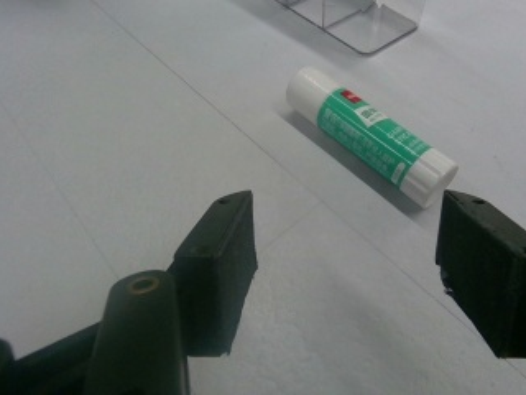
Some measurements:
> the green label broader than 5.5 cm
no
